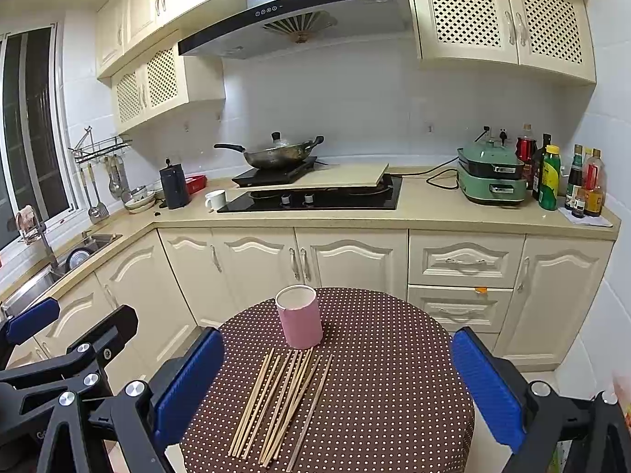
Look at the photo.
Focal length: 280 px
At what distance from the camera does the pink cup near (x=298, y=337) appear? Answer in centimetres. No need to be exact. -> 53
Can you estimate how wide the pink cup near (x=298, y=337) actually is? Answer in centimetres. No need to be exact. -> 8
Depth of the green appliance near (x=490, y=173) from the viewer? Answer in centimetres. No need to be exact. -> 84
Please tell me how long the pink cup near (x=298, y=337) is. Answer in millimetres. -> 131
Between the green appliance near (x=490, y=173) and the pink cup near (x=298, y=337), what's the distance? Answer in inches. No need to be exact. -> 31
